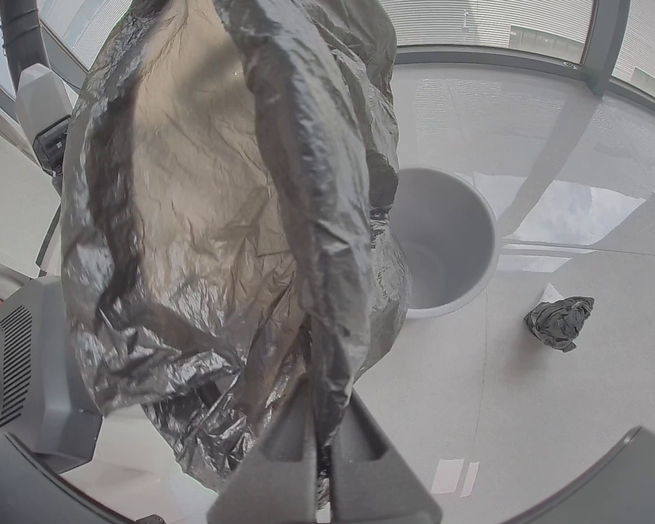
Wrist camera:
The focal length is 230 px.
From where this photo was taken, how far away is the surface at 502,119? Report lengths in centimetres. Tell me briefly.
The surface at 502,119 sits 57.4 cm from the camera.
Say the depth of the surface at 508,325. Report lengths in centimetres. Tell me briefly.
In this image, the depth of the surface at 508,325 is roughly 39.9 cm.
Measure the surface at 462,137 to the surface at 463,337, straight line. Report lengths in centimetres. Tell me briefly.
Measured in 3D, the distance from the surface at 462,137 to the surface at 463,337 is 58.2 cm.
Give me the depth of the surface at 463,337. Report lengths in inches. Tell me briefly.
The surface at 463,337 appears at a camera distance of 16.4 in.
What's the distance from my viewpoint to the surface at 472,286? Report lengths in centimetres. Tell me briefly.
The surface at 472,286 lies at roughly 25.5 cm from the camera.
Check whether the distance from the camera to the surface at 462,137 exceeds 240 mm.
yes
